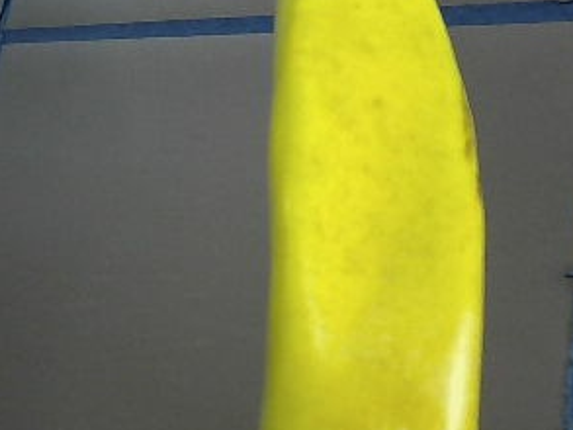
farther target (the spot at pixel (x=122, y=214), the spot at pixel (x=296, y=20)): the spot at pixel (x=122, y=214)
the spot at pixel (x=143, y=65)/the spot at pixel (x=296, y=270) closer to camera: the spot at pixel (x=296, y=270)
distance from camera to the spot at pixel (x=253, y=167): 46.5 centimeters
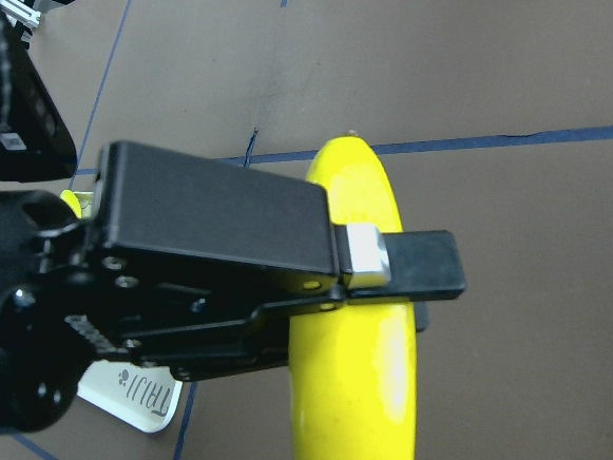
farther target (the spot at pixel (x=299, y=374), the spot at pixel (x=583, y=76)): the spot at pixel (x=583, y=76)
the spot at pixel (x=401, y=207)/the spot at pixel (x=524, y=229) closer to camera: the spot at pixel (x=524, y=229)
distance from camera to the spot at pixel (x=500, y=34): 41.5 centimeters
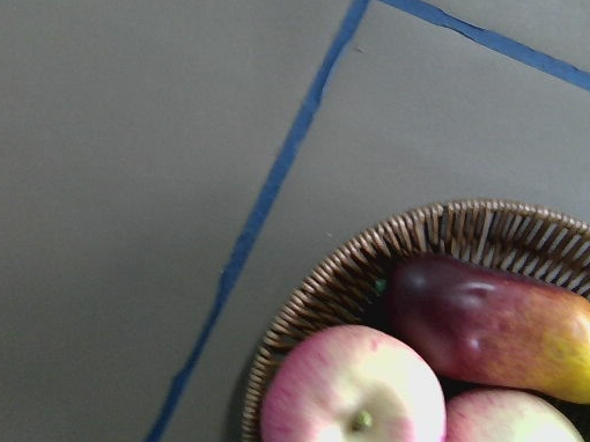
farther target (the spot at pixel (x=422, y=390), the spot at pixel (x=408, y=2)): the spot at pixel (x=408, y=2)
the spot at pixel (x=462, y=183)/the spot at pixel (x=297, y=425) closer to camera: the spot at pixel (x=297, y=425)
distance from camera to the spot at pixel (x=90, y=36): 32.2 centimeters
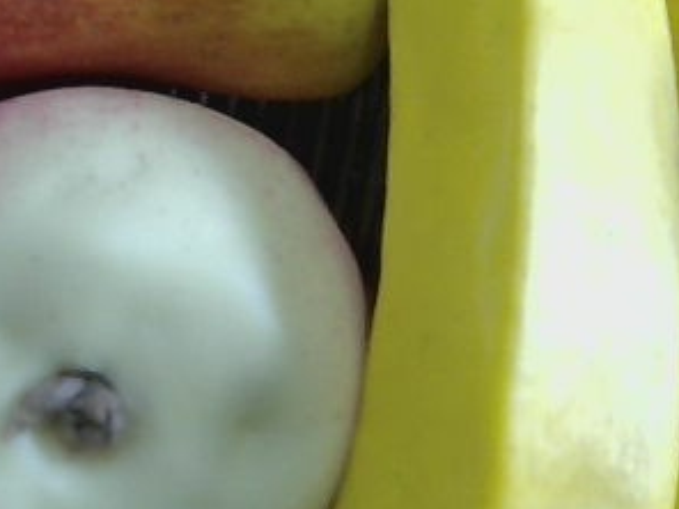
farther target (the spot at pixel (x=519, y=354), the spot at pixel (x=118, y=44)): the spot at pixel (x=118, y=44)
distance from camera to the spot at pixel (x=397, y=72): 14.2 centimeters
